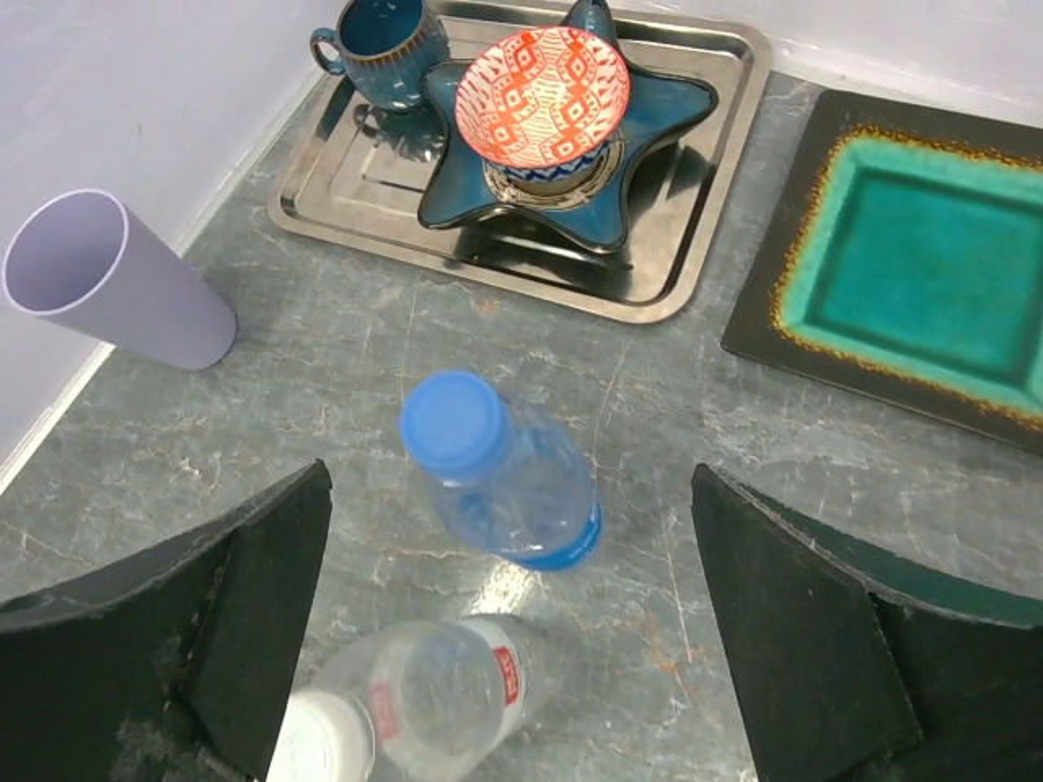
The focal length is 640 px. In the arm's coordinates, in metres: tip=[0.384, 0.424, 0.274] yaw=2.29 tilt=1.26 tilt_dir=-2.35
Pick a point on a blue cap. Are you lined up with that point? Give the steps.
Blue cap: at (453, 424)
Going straight down, the gripper lands at: (596, 584)
Error right in the image ≈ -0.024 m
Error up in the image ≈ 0.026 m
Image right, in the arm's axes = (cos(yaw), sin(yaw)) = (cos(2.29), sin(2.29)) = (-0.659, 0.752)
Image up, in the arm's axes = (-sin(yaw), cos(yaw)) = (-0.752, -0.659)
Move = error right × image right + error up × image up = -0.024 × (-0.659, 0.752) + 0.026 × (-0.752, -0.659) = (-0.004, -0.035) m
New position = tip + move = (0.384, 0.424) + (-0.004, -0.035) = (0.380, 0.389) m
Distance to move = √((-0.004)² + (-0.035)²) = 0.035 m
Lined up (within 0.02 m)? 0.035 ≥ 0.02, so no
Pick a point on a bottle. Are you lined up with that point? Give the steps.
Bottle: at (512, 489)
Going straight down, the gripper lands at: (596, 584)
Error right in the image ≈ -0.014 m
Error up in the image ≈ 0.015 m
Image right, in the arm's axes = (cos(yaw), sin(yaw)) = (cos(2.29), sin(2.29)) = (-0.659, 0.752)
Image up, in the arm's axes = (-sin(yaw), cos(yaw)) = (-0.752, -0.659)
Move = error right × image right + error up × image up = -0.014 × (-0.659, 0.752) + 0.015 × (-0.752, -0.659) = (-0.002, -0.020) m
New position = tip + move = (0.384, 0.424) + (-0.002, -0.020) = (0.382, 0.404) m
Distance to move = √((-0.002)² + (-0.020)²) = 0.02010 m
Lined up (within 0.02 m)? 0.02010 ≥ 0.02, so no
